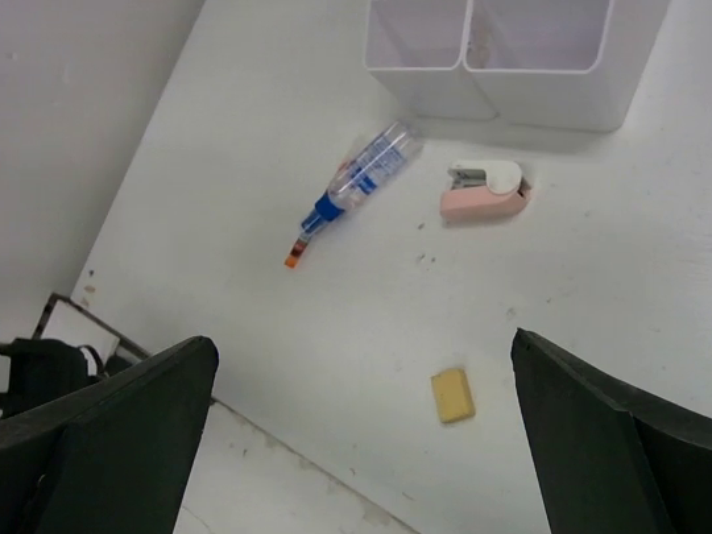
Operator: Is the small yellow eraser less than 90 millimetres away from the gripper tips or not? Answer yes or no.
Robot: no
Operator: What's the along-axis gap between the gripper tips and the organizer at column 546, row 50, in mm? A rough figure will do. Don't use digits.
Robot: two hundred seventy-eight millimetres
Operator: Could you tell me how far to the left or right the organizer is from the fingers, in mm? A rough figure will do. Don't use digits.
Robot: right: one hundred twenty-four millimetres
